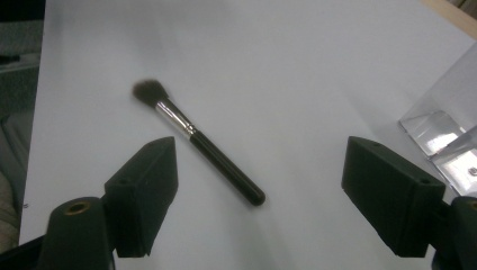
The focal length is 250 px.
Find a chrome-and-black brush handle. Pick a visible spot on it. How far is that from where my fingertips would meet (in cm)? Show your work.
Where the fingertips would meet: pixel (257, 149), depth ≈ 11.2 cm
Chrome-and-black brush handle: pixel (235, 177), depth ≈ 18.2 cm
Ahead = object depth - fingertip depth = 18.2 - 11.2 = 7.0 cm
Right of the fingertips ≈ -1.1 cm
Down from the fingertips ≈ 2.5 cm
Total distance = √(ahead² + right² + down²) = √(7.0² + (-1.1)² + 2.5²) = 7.5 cm
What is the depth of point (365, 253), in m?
0.162
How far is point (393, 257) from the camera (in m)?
0.162
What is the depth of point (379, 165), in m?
0.078
